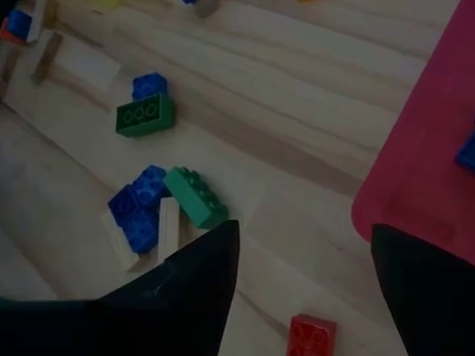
From the camera, how far is the small red block @ (312, 331), in millimetres? Roughly is fine. Number only.
=> 248
how far away is the green brick @ (147, 115) from the camera in this shot
Use millimetres. Roughly is fine. Number only.
=> 352
Do you know how wide the green brick @ (147, 115) is, in millimetres? Roughly is fine. Number only.
=> 38
